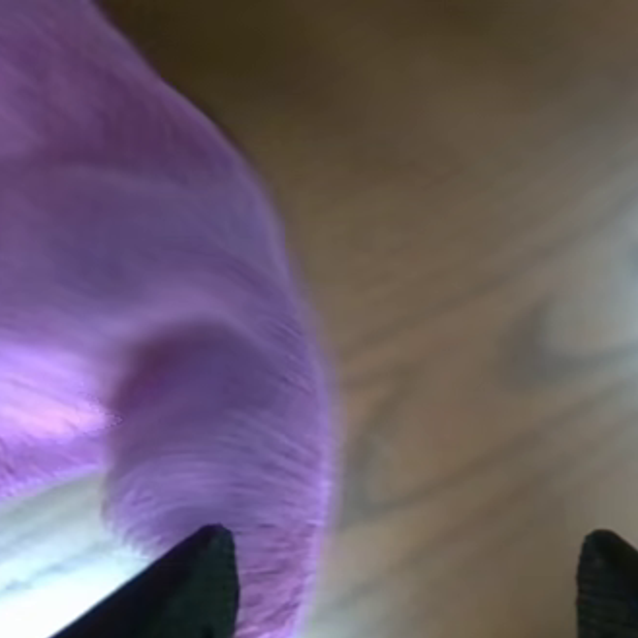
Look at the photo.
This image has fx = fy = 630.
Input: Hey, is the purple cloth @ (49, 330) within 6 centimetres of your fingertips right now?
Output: No.
